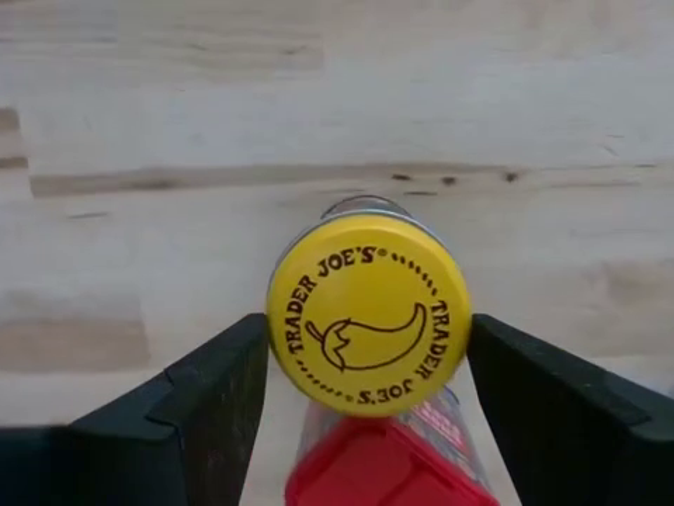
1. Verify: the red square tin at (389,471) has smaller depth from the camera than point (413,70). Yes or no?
Yes.
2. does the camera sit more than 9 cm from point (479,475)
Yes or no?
Yes.
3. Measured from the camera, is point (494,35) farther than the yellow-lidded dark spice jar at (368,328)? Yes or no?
Yes.
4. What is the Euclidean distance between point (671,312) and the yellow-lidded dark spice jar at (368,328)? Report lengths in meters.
0.182 m.
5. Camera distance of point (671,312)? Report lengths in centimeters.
21.0 cm.
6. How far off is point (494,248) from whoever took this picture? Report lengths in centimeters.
20.9 cm.
